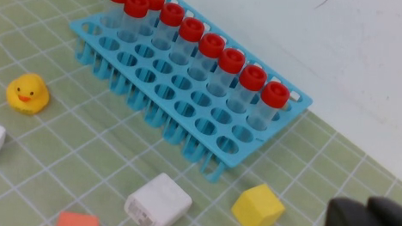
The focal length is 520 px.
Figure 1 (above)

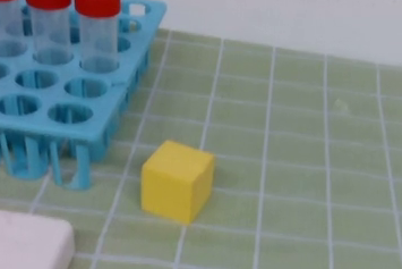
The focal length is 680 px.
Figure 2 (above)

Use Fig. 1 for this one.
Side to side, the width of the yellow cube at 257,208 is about 0.048m.
